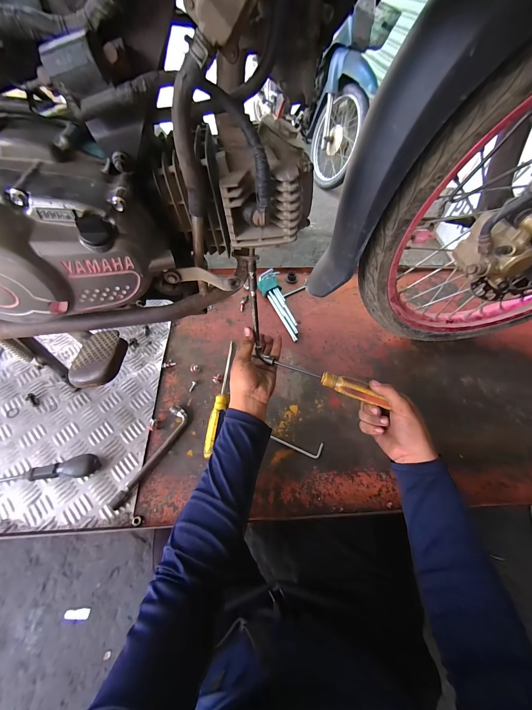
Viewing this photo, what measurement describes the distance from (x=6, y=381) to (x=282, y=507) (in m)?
0.597

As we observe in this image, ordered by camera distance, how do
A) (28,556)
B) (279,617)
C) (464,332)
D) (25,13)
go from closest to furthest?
(25,13), (279,617), (464,332), (28,556)

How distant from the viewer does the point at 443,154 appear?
0.287 meters

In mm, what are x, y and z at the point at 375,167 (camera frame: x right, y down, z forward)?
(121, -206, 287)

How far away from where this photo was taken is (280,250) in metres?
1.407

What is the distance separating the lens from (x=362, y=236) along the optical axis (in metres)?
0.339

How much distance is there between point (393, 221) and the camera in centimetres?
34.9

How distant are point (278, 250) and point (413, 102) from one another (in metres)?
1.210

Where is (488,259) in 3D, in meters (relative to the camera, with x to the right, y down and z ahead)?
(0.288, -0.124, 0.337)

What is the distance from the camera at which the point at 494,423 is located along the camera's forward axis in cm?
51.3

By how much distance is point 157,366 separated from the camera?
56.1 cm

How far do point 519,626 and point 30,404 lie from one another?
2.606ft

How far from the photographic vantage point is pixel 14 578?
687 millimetres

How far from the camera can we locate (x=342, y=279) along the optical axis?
399 millimetres

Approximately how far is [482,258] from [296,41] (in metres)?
0.316

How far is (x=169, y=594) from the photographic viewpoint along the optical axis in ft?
0.918

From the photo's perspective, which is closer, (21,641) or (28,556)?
(21,641)

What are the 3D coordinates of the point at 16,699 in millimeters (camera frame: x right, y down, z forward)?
(-547, 755, 572)

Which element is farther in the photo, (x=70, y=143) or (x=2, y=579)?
(x=2, y=579)

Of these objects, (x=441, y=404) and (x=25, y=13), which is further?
(x=441, y=404)

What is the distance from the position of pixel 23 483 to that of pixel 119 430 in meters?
0.156

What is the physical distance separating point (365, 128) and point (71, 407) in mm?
639

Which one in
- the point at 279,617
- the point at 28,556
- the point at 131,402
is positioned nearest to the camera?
the point at 279,617
